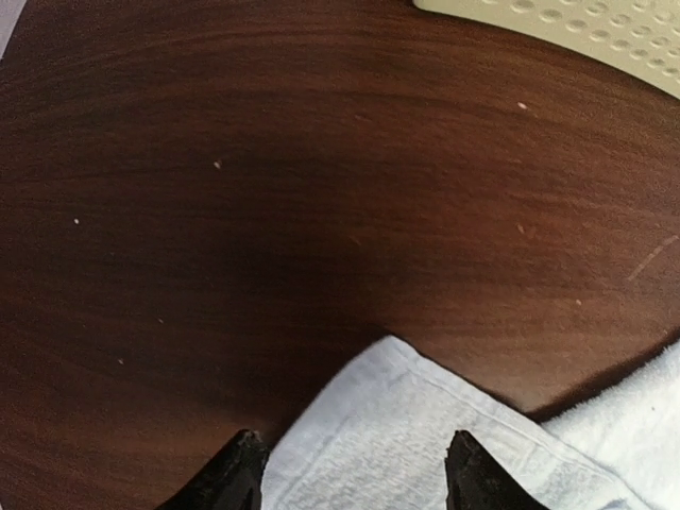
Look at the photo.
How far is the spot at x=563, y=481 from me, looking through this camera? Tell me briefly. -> Measured from the camera, the spot at x=563, y=481 is 13.1 cm away.
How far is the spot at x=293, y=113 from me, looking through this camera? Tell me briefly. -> Measured from the camera, the spot at x=293, y=113 is 12.5 cm away.
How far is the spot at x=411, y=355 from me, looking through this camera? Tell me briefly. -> Measured from the camera, the spot at x=411, y=355 is 12.7 cm away.
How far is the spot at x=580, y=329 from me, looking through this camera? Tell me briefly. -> Measured from the camera, the spot at x=580, y=329 is 13.6 cm away.
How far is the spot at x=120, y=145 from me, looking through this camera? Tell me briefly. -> Measured from the camera, the spot at x=120, y=145 is 11.9 cm away.
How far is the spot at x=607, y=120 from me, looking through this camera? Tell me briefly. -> Measured from the camera, the spot at x=607, y=120 is 14.0 cm away.
